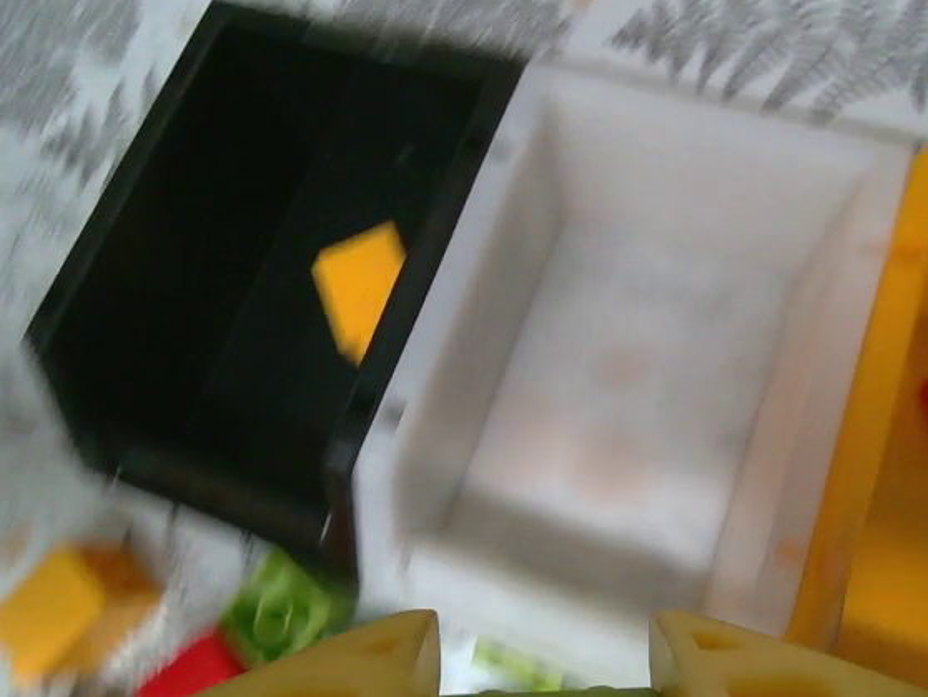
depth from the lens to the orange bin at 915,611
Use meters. The camera is 0.223 m from the orange bin at 915,611.
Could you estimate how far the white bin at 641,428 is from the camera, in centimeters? I'd estimate 25.1 cm.
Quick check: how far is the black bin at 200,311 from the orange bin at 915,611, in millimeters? approx 291 mm
